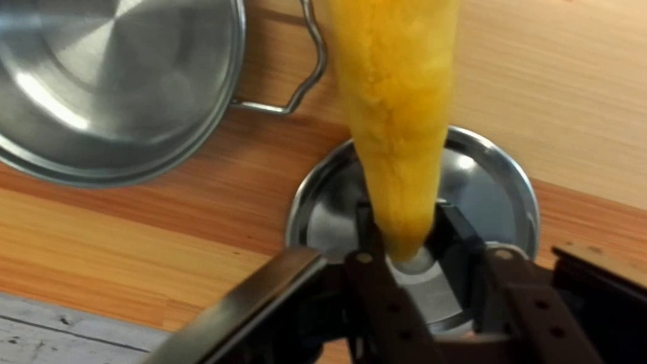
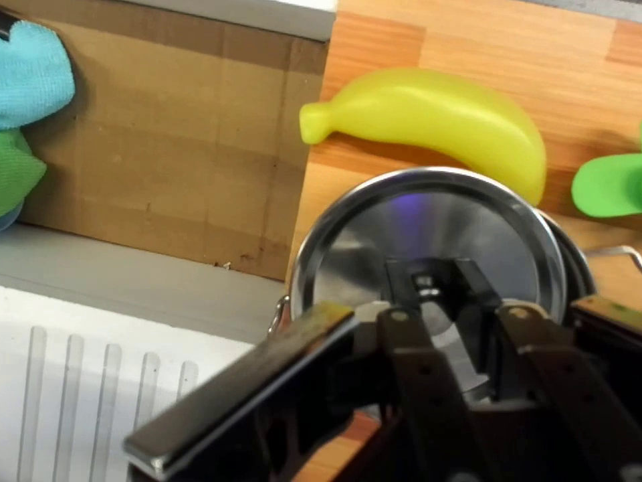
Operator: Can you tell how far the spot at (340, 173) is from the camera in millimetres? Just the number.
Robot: 218
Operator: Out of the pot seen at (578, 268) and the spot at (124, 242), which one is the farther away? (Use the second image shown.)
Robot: spot at (124, 242)
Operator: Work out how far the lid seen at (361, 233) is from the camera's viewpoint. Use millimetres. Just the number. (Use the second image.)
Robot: 188
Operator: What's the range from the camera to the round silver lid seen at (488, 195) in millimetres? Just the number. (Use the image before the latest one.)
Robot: 176
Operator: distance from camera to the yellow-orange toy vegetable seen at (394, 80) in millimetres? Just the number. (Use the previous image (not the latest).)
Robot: 123
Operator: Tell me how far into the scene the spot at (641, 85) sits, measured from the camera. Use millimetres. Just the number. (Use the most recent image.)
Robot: 196
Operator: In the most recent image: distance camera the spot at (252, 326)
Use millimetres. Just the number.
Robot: 256
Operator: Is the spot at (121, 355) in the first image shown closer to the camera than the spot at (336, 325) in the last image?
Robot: No
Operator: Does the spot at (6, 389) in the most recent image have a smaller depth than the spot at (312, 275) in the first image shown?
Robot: No
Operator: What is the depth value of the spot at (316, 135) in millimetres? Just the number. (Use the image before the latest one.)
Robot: 179
